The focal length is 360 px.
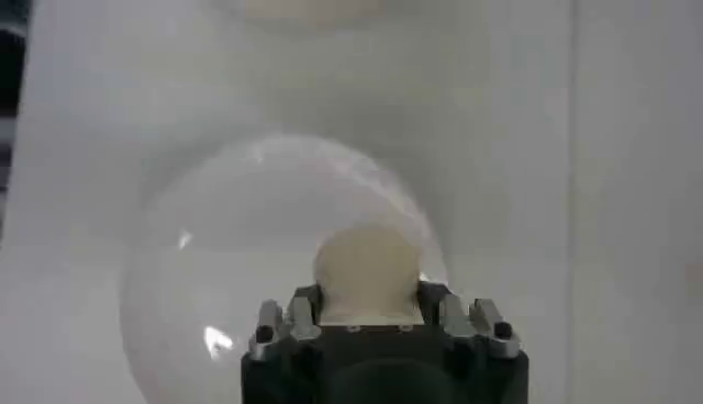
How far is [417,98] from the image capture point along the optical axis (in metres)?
0.383

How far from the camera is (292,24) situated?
0.375m

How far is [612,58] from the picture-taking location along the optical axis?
41.4cm

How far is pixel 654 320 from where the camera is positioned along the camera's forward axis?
39.1cm

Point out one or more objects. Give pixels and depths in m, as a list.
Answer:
- plate [220, 242]: 0.343 m

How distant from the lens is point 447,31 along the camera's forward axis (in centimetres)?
39.4

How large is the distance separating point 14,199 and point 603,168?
60.6cm

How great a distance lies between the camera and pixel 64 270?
332 mm

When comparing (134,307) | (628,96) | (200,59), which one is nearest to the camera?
(134,307)

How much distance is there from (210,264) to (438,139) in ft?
0.862

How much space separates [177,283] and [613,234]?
18.12 inches

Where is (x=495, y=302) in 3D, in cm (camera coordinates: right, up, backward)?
(14.8, -9.9, -37.3)

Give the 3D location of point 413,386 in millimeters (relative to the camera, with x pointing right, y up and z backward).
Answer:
(17, -52, -103)

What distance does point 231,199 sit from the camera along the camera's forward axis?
345 mm

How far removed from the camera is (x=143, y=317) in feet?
1.055

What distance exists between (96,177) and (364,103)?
27.3cm

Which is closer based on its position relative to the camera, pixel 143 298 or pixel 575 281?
pixel 143 298
